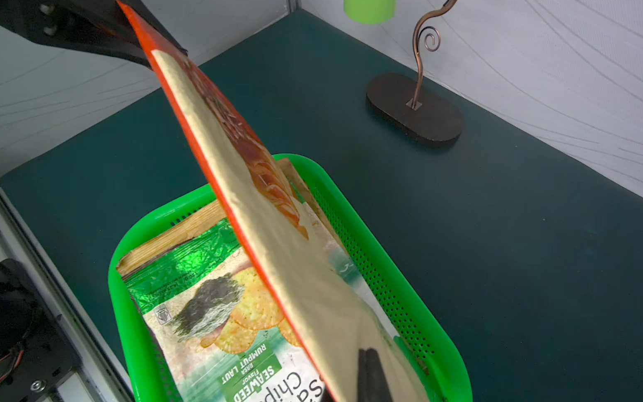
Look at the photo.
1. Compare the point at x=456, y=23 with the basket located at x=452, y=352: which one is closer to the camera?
The basket located at x=452, y=352 is nearer.
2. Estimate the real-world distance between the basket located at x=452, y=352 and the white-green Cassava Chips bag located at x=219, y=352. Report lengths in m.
0.231 m
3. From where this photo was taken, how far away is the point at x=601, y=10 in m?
About 0.367 m from the camera.
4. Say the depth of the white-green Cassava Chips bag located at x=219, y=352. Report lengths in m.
It's roughly 0.274 m from the lens.
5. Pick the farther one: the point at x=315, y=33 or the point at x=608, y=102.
The point at x=315, y=33 is deeper.
